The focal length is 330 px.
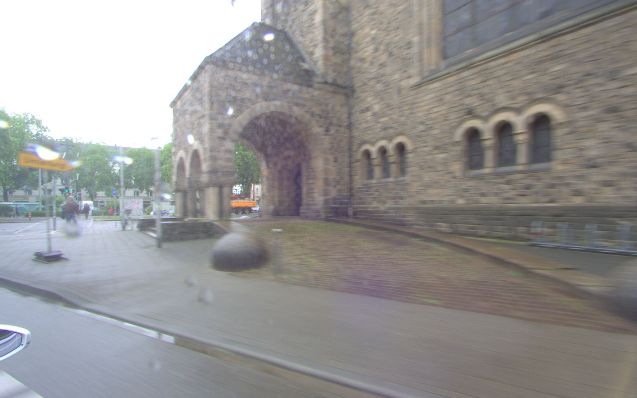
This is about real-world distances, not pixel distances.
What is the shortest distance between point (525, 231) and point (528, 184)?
1380 millimetres

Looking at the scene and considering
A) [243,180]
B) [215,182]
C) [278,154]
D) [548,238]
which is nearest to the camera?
[548,238]

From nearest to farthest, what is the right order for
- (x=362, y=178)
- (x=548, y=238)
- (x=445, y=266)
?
(x=445, y=266)
(x=548, y=238)
(x=362, y=178)

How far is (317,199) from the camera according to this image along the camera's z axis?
632 inches

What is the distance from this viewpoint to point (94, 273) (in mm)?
6844

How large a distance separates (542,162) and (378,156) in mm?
6734

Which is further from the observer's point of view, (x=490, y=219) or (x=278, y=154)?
(x=278, y=154)

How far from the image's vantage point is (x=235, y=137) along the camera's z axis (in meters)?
13.1

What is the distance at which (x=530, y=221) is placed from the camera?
31.7 ft

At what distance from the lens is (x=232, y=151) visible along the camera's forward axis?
1306 centimetres

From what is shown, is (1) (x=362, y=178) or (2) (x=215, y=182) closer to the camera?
(2) (x=215, y=182)

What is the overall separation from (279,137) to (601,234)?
46.2 feet

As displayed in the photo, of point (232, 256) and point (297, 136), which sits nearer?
point (232, 256)

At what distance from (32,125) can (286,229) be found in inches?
3652

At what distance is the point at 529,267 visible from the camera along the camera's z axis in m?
5.75

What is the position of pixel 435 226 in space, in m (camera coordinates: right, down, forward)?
(4.44, 0.77, 12.36)

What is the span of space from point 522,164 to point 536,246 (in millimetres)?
2553

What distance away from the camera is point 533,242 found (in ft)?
29.6

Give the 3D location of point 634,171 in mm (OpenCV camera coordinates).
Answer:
(7670, -793, 7926)

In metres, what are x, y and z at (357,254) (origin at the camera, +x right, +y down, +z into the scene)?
(0.96, 1.18, 8.05)

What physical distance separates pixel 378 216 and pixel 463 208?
13.7ft

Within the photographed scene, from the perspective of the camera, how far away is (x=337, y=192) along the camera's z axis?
16.1m

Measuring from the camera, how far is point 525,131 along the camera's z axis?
9951mm
